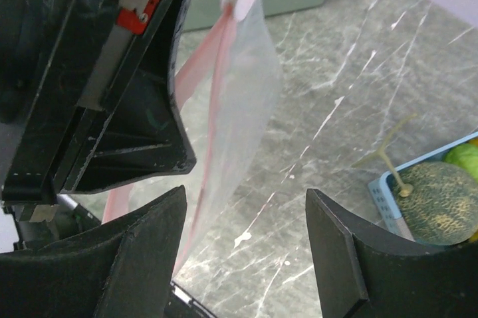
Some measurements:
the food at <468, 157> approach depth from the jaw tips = 20.0cm
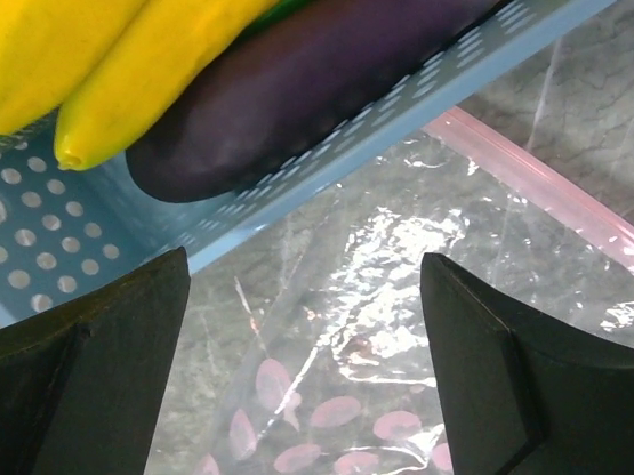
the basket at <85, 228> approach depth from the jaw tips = 7.3cm
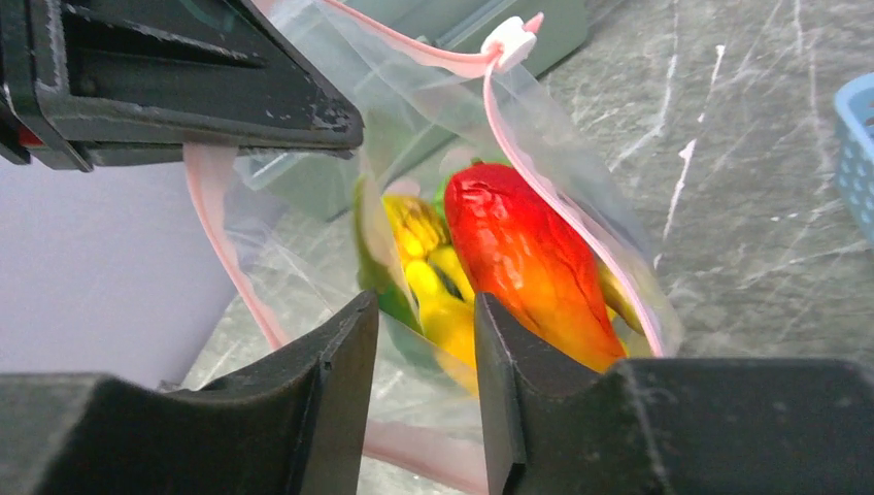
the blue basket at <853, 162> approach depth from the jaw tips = 12.8cm
